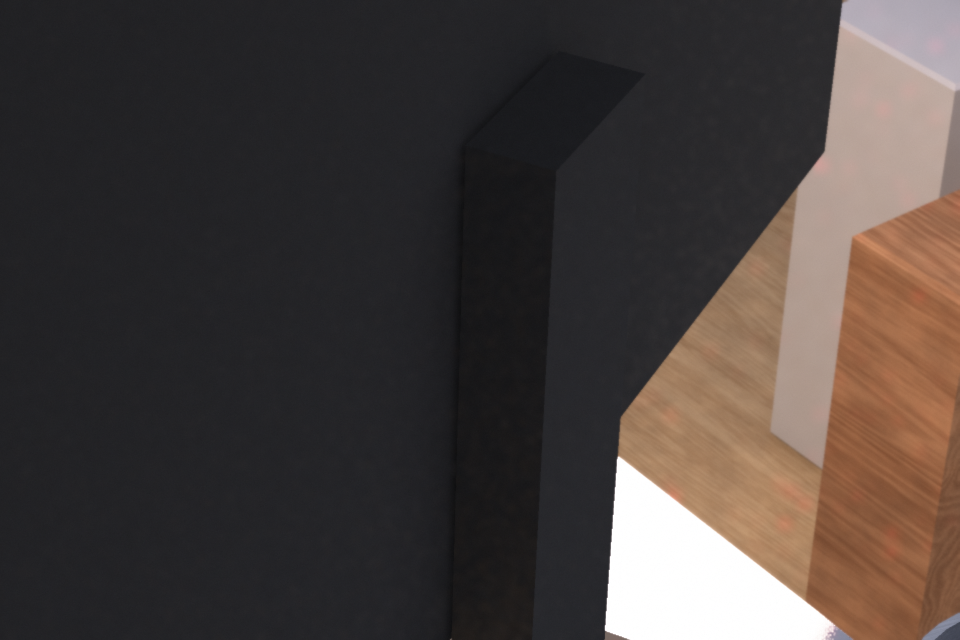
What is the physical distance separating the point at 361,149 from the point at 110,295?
105 millimetres

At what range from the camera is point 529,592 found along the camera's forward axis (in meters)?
0.732

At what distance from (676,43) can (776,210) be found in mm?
167

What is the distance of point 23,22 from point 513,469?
277mm

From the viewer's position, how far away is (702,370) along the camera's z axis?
268.3 cm

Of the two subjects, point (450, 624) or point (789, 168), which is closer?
point (450, 624)

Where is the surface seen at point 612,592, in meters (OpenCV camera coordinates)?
(0.048, 0.098, 0.954)

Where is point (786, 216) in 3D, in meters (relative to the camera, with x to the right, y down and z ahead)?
(0.337, -0.114, 2.924)

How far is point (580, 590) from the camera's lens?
0.770 metres

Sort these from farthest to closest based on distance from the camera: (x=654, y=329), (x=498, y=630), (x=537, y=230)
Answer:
(x=654, y=329), (x=498, y=630), (x=537, y=230)

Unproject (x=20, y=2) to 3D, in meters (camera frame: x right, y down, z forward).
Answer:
(-0.080, -0.055, 0.462)

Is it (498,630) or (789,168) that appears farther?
(789,168)

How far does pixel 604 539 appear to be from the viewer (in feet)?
2.550

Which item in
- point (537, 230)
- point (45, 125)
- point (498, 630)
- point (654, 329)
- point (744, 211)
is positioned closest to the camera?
point (45, 125)

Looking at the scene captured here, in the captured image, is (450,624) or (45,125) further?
(450,624)

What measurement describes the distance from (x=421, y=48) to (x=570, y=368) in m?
0.118

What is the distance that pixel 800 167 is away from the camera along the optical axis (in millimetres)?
961

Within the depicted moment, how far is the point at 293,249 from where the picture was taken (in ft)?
1.941

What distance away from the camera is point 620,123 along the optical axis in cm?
68.7

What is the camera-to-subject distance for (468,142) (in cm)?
66.3

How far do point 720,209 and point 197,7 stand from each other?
389mm

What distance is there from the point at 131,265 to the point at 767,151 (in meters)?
0.428

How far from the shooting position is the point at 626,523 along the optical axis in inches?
38.83
